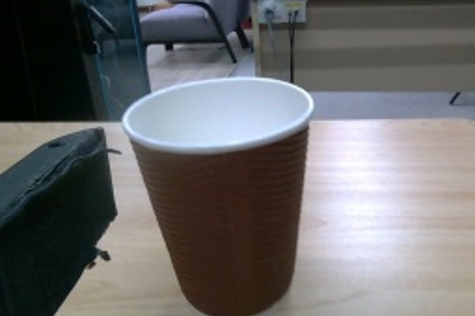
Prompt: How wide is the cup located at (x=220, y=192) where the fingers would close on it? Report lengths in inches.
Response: 2.8

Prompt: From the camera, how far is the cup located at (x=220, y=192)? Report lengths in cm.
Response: 16.1

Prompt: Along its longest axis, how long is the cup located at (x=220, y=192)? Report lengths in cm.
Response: 12.1

